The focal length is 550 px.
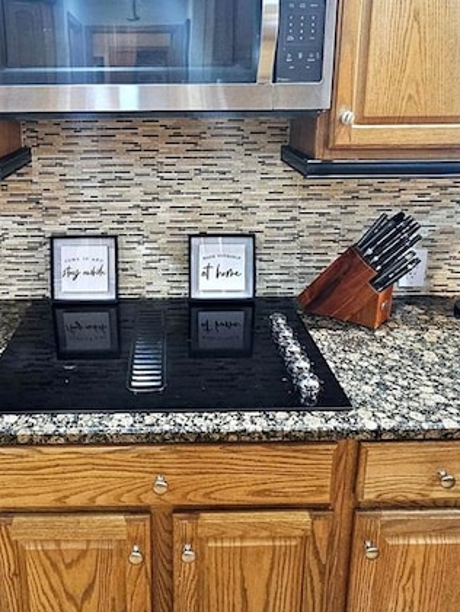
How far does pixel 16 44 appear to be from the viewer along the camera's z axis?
42.0 inches

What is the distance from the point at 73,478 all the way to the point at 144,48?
3.10 ft

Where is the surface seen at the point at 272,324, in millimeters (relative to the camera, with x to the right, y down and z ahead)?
(113, 39, 1608)

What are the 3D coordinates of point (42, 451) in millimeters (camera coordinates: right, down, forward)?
(-401, 297, 1187)

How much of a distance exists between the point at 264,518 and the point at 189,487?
0.60 ft

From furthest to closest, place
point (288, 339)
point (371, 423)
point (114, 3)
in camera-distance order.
1. point (288, 339)
2. point (371, 423)
3. point (114, 3)

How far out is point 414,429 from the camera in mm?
1242

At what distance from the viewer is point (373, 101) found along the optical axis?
128cm

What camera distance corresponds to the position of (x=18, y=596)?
1326 mm

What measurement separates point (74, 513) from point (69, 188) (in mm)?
881

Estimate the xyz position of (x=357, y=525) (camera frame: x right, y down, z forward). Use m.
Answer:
(0.27, 0.47, 1.37)

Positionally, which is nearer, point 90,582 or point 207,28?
point 207,28

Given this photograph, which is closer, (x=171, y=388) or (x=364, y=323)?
(x=171, y=388)

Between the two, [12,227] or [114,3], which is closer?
[114,3]

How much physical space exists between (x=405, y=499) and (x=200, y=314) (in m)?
0.69

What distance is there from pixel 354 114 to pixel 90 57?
634mm

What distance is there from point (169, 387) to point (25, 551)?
47 centimetres

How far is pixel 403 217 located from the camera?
1.61m

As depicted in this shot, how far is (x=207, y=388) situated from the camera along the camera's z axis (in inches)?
51.8

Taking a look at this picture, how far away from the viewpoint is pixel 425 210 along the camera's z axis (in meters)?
1.74

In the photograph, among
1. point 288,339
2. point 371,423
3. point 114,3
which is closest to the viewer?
point 114,3

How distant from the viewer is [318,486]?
4.29 ft

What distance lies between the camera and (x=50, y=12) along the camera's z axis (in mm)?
1046
